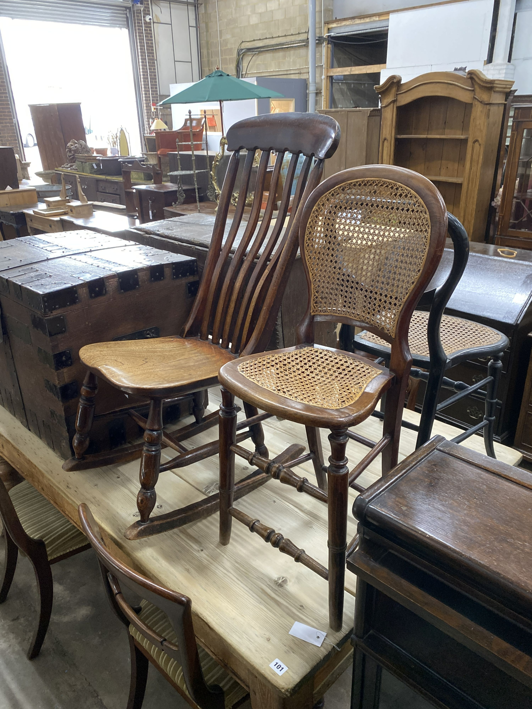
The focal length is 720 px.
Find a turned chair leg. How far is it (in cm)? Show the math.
Position in the image: (337, 523)
Edges: (335, 630), (338, 428)
Size in the image = √((338 − 335)² + (630 − 428)²) = 202 px
Real size ≈ 41.3 cm
Distance from the camera = focal length × real size / size in the image = 720 × 41.3 / 202 = 147.2 cm
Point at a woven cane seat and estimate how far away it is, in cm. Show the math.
Position in the image: (308, 384)
Edges: (218, 375), (386, 388)
Size in the image = √((386 − 218)² + (388 − 375)²) = 169 px
Real size ≈ 36.8 cm
Distance from the camera = focal length × real size / size in the image = 720 × 36.8 / 169 = 156.8 cm
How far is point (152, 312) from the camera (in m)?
2.24
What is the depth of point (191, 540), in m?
1.86
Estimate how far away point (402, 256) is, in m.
1.60
